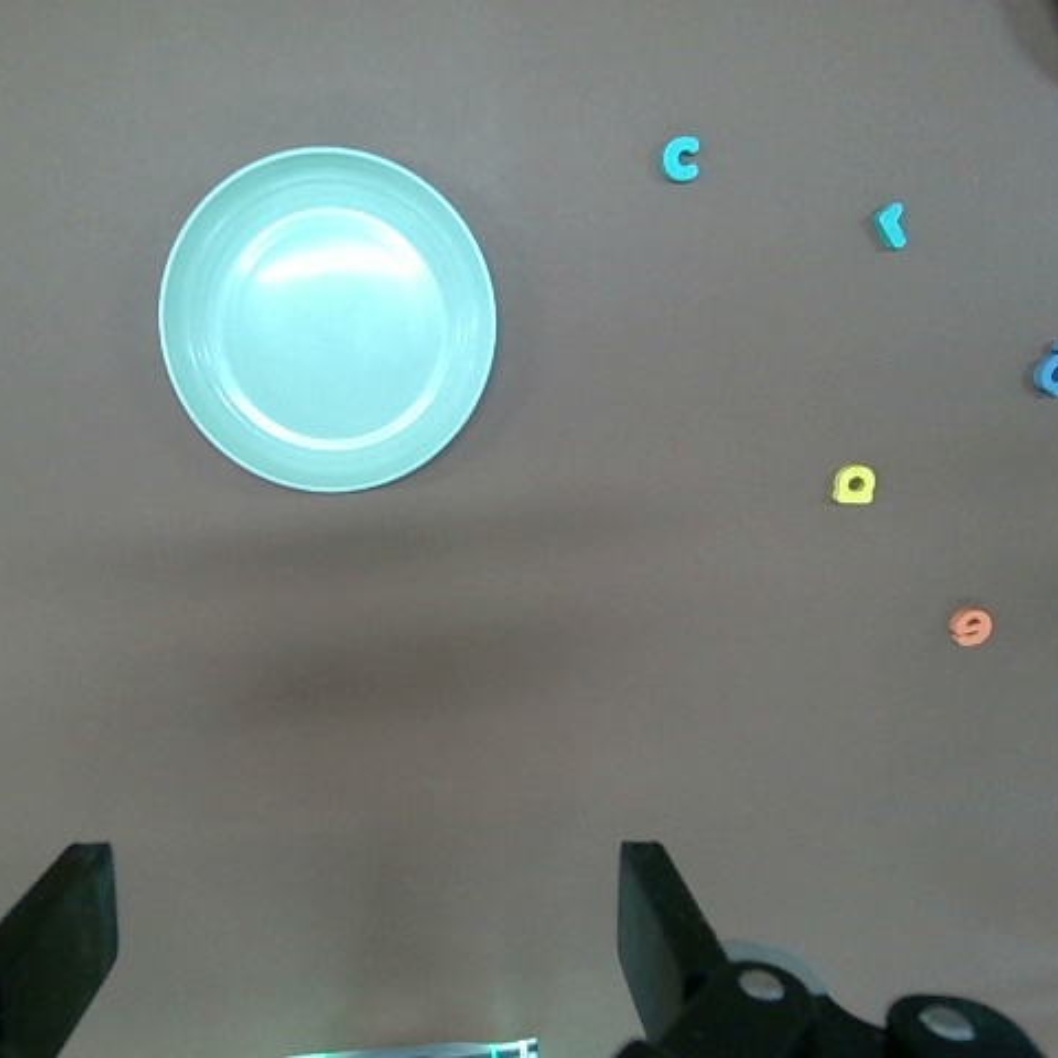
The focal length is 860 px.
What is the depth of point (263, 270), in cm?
50.8
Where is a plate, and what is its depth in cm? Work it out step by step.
Pixel: (325, 307)
Edges: (327, 148), (327, 490)
Apparent span = 490 - 148 = 342 px
Real span ~ 19.6 cm
Depth = focal length * real span / apparent span = 860 * 19.6 / 342 = 49.3 cm
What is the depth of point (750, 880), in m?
0.626
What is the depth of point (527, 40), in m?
0.493
